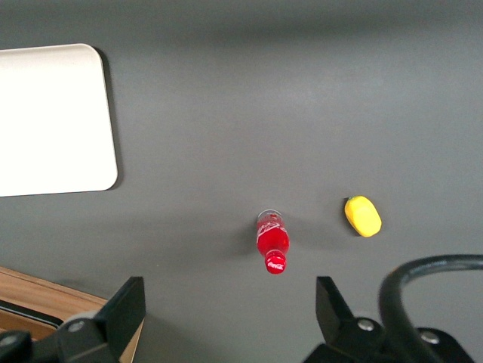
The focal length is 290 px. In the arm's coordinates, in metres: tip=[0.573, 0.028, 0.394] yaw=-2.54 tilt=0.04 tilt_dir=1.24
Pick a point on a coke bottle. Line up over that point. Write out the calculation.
Coke bottle: pixel (272, 243)
Spot straight below the gripper: (247, 177)
Offset right in the picture ≈ 0.038 m
Offset up in the picture ≈ -0.074 m
Picture right, in the arm's axes = (cos(yaw), sin(yaw)) = (cos(-2.54), sin(-2.54)) = (-0.824, -0.566)
Picture up, in the arm's axes = (-sin(yaw), cos(yaw)) = (0.566, -0.824)
Move = offset right · picture right + offset up · picture up = 0.038 · (-0.824, -0.566) + (-0.074) · (0.566, -0.824) = (-0.073, 0.039) m
Goal = tip + move = (0.573, 0.028) + (-0.073, 0.039) = (0.500, 0.067) m
Distance to move = √((-0.073)² + 0.039²) = 0.083 m
Lined up before moving (within 0.02 m)? 0.083 ≥ 0.02, so no
